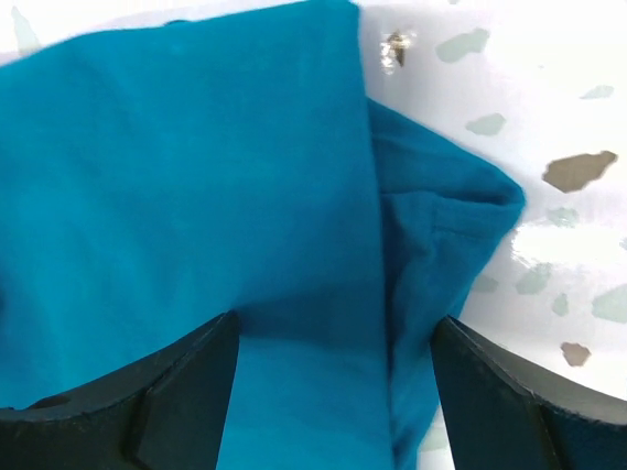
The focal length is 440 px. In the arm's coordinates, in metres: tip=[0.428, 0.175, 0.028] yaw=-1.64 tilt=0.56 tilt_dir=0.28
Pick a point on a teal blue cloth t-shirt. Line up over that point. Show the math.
Teal blue cloth t-shirt: at (177, 175)
Spot straight below the gripper: (333, 323)
Error right in the image ≈ -0.049 m
Error up in the image ≈ 0.051 m
Image right, in the arm's axes = (cos(yaw), sin(yaw)) = (cos(-1.64), sin(-1.64)) = (-0.069, -0.998)
Image up, in the arm's axes = (-sin(yaw), cos(yaw)) = (0.998, -0.069)
Move = error right × image right + error up × image up = -0.049 × (-0.069, -0.998) + 0.051 × (0.998, -0.069) = (0.054, 0.045) m
Goal = tip + move = (0.428, 0.175) + (0.054, 0.045) = (0.482, 0.220) m
Distance to move = √(0.054² + 0.045²) = 0.070 m
Lined up before the move (within 0.02 m)? 0.070 ≥ 0.02, so no
